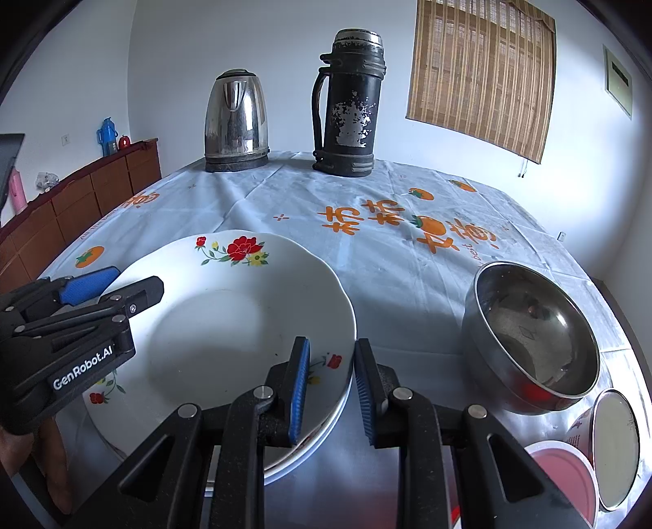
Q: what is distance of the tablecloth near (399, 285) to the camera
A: 23.0 cm.
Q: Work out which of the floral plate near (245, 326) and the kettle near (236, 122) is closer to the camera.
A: The floral plate.
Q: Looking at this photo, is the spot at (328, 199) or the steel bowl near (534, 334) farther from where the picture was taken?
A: The spot at (328, 199).
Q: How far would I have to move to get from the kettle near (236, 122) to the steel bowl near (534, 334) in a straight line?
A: 60.4 cm.
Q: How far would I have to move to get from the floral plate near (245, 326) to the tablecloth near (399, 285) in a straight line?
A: 14.4 cm.
